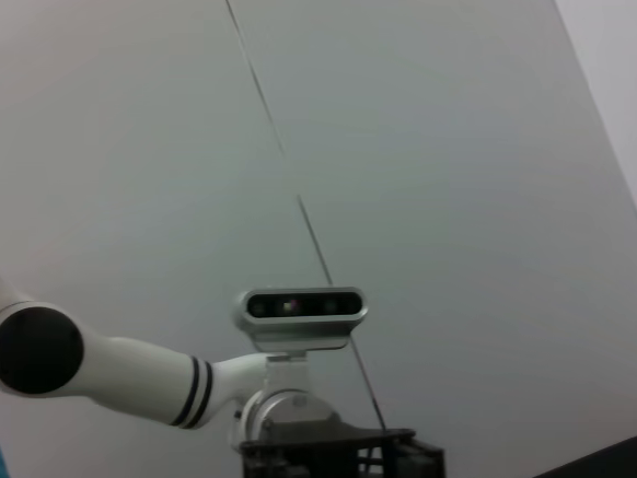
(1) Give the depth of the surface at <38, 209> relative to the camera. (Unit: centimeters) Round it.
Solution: 73 cm.
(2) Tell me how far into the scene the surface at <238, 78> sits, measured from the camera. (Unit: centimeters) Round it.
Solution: 78 cm.
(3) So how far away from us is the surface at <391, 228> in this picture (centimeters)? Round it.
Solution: 79 cm.
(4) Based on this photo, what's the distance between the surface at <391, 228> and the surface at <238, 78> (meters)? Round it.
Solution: 0.25 m.
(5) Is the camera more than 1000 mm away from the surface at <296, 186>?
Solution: No.
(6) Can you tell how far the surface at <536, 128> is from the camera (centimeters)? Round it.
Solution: 81 cm.
